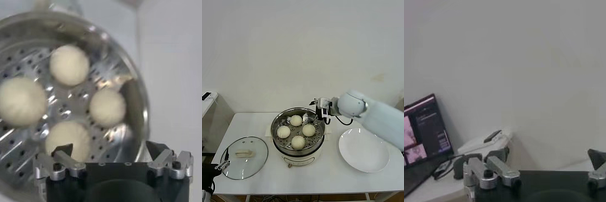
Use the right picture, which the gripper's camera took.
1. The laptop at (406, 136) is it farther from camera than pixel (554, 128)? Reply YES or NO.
YES
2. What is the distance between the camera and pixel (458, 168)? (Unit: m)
0.548
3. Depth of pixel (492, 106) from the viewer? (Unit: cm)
78.7
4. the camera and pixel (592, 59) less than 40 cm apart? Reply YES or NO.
NO
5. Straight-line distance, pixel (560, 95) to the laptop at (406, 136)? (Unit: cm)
65.4
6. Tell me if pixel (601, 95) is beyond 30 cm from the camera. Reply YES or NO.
YES
